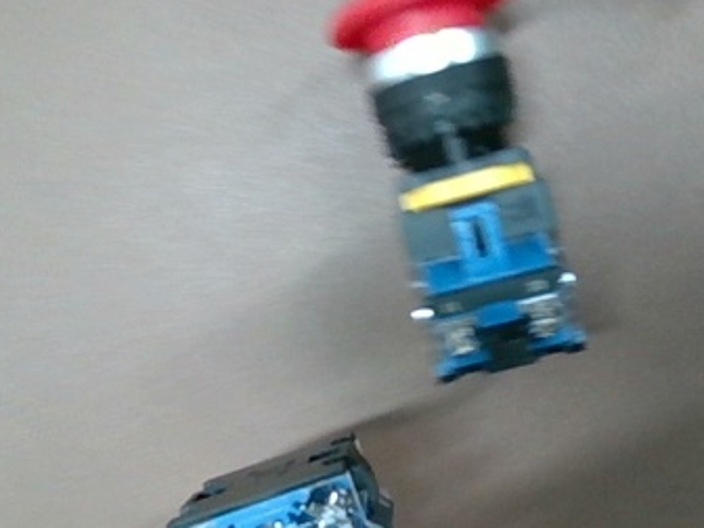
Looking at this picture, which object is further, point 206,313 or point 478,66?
point 206,313

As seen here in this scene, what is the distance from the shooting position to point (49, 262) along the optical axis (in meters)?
0.20

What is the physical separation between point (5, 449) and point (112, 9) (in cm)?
11.2

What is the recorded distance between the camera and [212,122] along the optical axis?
0.19 m

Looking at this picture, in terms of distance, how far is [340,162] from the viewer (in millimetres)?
191

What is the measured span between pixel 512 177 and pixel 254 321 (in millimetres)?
76

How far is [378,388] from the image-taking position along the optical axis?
19.3 centimetres

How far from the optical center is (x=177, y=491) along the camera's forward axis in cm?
20.0

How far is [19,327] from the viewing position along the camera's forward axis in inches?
7.96

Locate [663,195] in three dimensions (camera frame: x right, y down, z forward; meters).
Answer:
(0.070, -0.015, 0.183)

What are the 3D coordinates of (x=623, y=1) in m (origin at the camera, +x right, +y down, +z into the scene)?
(0.060, -0.058, 0.182)

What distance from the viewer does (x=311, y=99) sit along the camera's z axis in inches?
7.53

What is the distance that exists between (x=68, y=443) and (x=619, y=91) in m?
0.16

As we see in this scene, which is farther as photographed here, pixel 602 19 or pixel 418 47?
pixel 602 19

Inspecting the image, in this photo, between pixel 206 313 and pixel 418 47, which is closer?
pixel 418 47

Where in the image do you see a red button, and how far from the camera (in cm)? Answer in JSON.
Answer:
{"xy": [459, 164], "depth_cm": 15.1}

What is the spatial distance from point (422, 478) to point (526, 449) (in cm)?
2.6

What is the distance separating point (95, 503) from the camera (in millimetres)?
203
